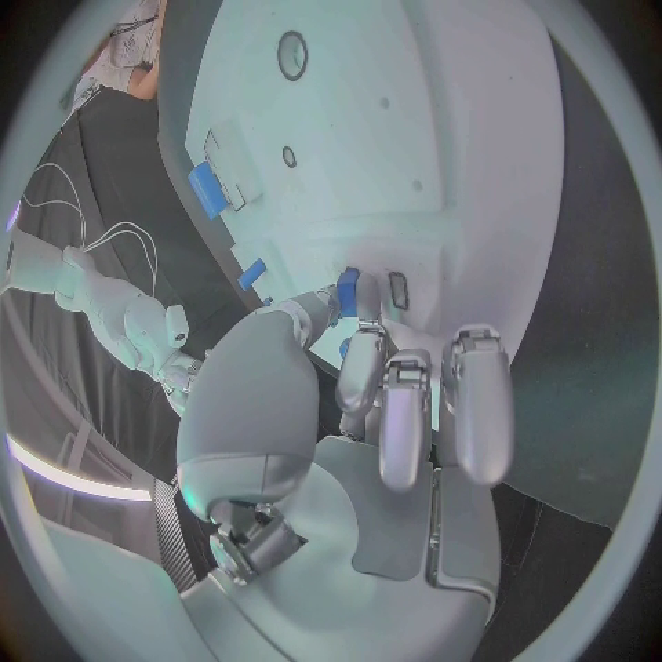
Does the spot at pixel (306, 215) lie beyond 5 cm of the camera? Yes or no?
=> yes
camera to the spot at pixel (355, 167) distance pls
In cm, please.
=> 7.7 cm
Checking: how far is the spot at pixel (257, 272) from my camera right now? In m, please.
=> 0.219 m
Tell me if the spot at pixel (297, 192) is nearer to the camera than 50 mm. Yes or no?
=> no
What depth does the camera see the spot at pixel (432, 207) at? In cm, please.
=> 6.6 cm
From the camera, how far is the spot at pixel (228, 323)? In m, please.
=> 1.029 m
